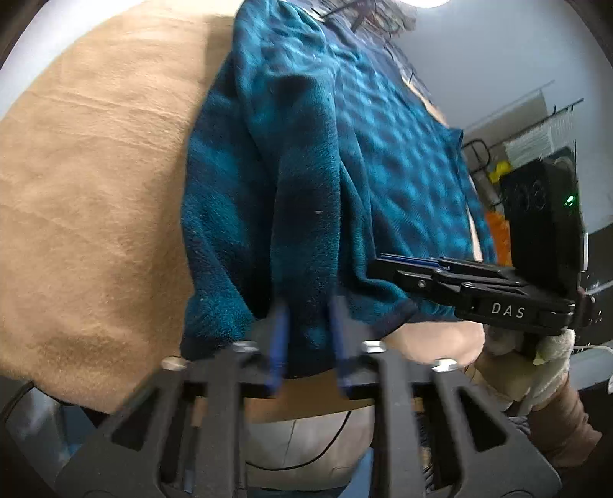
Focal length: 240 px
Prompt: how far is it the surface at x=304, y=176 to the surface at x=235, y=261
I need it in inches.
Response: 2.5 inches

Prompt: distance from camera to the surface at x=235, y=261? I need it in inches.
Response: Maybe 5.4 inches.

Prompt: Now determine: the surface at x=487, y=161 or the surface at x=321, y=144, which is farther from the camera?
Response: Looks like the surface at x=487, y=161.

Prompt: Is the surface at x=128, y=266 more distant from the camera than 7 inches? (Y/N)
Response: N

Prompt: Give me the range from the camera to the surface at x=501, y=257. I need it in inches.
Response: It's about 56.7 inches away.

